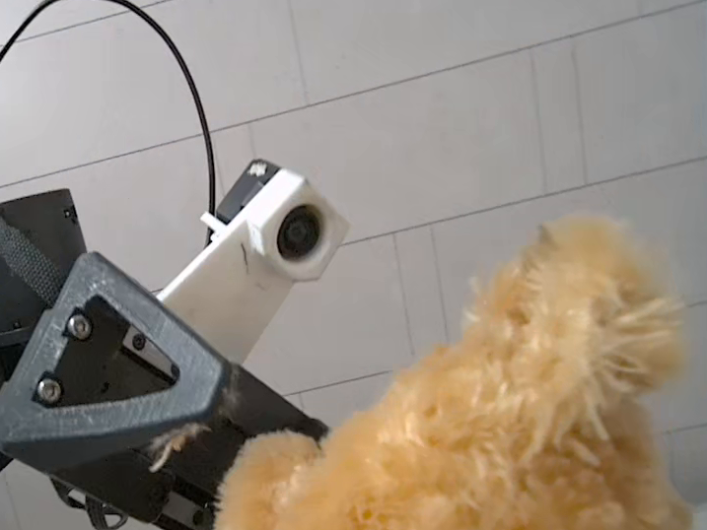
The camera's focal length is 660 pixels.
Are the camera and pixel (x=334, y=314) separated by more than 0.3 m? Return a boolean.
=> true
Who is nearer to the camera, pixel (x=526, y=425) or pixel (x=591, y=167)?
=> Pixel (x=526, y=425), I think.
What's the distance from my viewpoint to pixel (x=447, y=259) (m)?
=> That's 0.723 m.
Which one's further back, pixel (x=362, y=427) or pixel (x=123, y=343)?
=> Pixel (x=123, y=343) is the more distant one.
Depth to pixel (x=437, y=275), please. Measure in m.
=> Roughly 0.722 m from the viewpoint.
